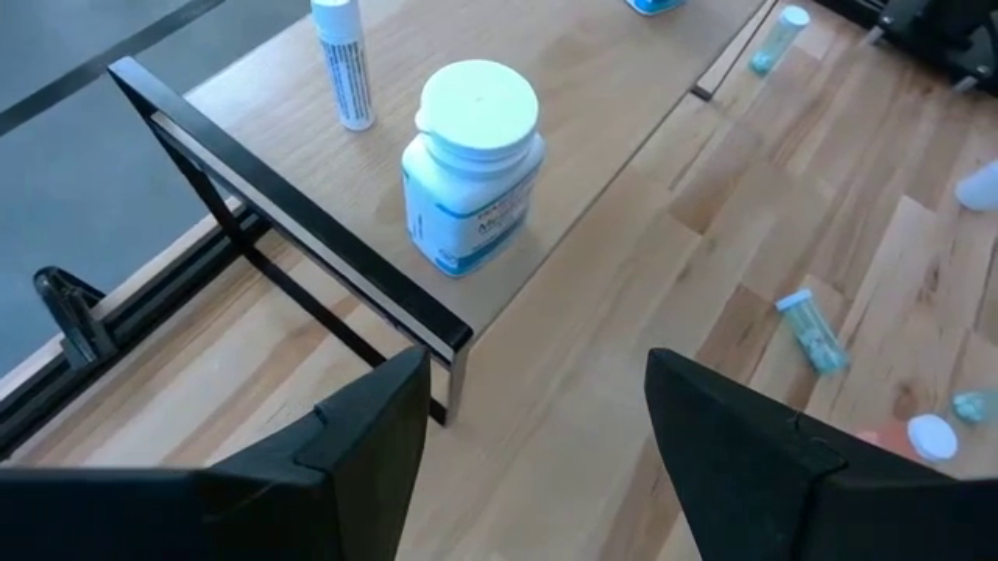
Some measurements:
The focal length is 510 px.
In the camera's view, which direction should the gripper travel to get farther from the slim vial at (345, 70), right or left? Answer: Right
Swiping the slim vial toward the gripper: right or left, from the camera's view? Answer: Right
